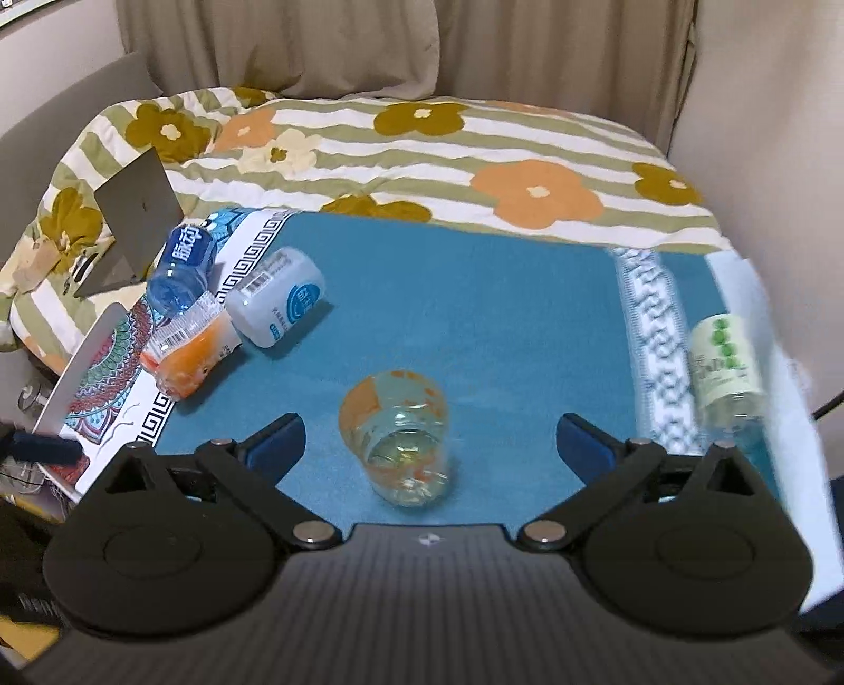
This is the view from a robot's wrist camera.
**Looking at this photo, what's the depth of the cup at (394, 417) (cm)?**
21.4

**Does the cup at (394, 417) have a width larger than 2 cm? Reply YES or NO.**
YES

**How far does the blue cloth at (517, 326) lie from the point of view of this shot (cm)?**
34.7

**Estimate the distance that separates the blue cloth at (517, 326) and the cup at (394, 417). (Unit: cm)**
17.3

